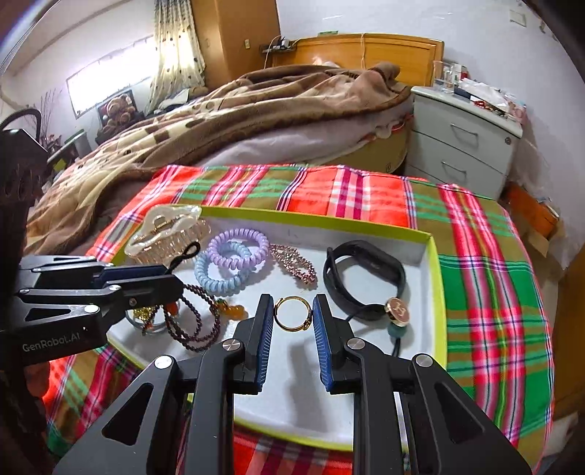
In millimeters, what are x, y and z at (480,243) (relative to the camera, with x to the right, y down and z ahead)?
(198, -2, 173)

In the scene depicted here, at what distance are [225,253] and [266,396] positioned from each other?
0.420 ft

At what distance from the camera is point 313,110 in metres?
0.511

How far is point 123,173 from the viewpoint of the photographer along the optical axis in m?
0.376

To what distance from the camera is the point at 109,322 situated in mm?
75

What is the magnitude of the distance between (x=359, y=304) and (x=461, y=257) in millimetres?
125

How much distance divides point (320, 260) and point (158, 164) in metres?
0.464

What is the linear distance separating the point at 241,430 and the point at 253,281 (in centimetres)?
11.4

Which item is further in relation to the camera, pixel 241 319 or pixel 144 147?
pixel 144 147

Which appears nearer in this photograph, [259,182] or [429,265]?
[429,265]

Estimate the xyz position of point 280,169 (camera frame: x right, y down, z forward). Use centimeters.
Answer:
(-1.4, -10.3, 29.3)

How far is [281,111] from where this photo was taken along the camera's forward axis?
50.8 cm

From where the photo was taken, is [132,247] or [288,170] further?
[288,170]

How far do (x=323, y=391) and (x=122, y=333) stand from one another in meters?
0.176

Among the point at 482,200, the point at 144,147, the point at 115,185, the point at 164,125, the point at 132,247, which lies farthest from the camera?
the point at 164,125

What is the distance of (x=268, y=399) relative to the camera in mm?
115

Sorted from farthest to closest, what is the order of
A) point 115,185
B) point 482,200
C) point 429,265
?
point 115,185 > point 482,200 > point 429,265

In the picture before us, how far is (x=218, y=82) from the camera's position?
1.618 meters

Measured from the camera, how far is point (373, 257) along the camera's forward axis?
16.4cm

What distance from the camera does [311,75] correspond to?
83.4cm

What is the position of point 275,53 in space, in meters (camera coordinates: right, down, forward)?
(-0.127, -1.620, 1.382)

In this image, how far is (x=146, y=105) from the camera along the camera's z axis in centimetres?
160.0

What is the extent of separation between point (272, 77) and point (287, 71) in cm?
9.5
